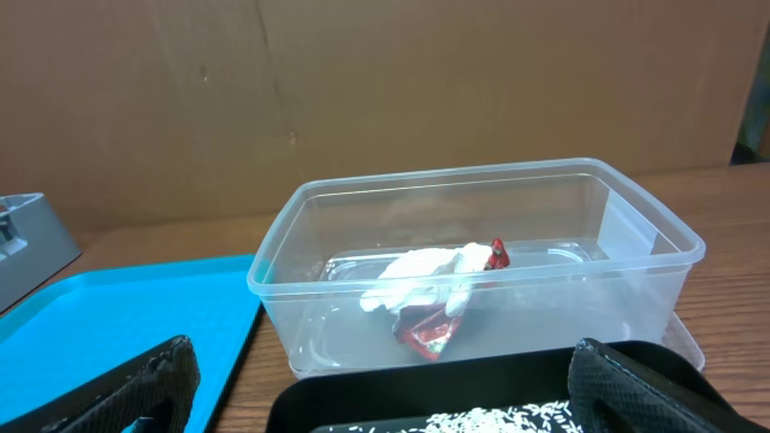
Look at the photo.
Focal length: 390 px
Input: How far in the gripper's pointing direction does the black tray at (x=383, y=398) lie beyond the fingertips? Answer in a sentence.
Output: The gripper's remaining advance to be level with the black tray at (x=383, y=398) is 12.5 centimeters.
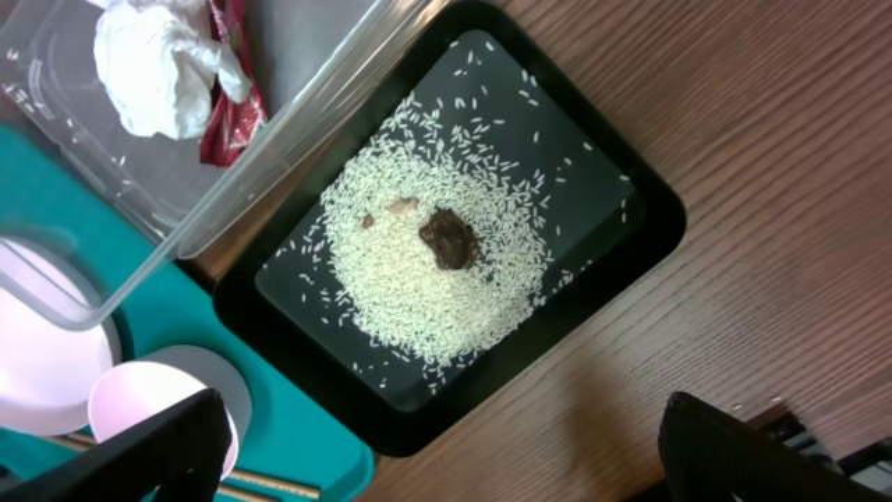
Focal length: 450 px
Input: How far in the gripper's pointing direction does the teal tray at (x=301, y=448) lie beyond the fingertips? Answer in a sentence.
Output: The gripper's remaining advance to be level with the teal tray at (x=301, y=448) is 21.5 centimeters.
